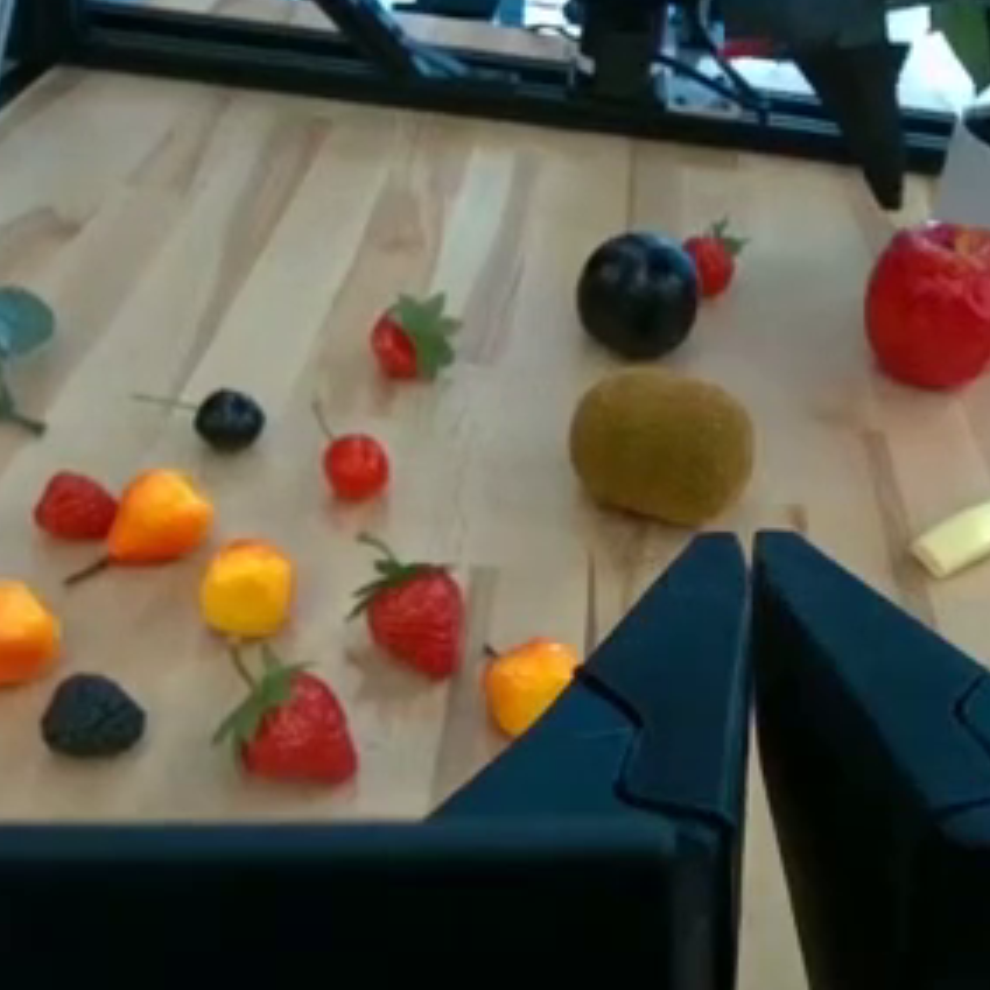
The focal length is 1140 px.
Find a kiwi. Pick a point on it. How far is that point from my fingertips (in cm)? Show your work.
Where the fingertips would meet: pixel (771, 590), depth ≈ 10.9 cm
Kiwi: pixel (662, 428), depth ≈ 43.2 cm
Forward = object depth - fingertip depth = 43.2 - 10.9 = 32.3 cm
Right of the fingertips ≈ -1.0 cm
Down from the fingertips ≈ -0.6 cm
Distance = √(forward² + right² + down²) = √(32.3² + (-1.0)² + (-0.6)²) = 32.3 cm
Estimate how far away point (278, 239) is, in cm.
58.6
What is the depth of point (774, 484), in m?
0.482
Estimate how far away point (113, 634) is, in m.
0.369
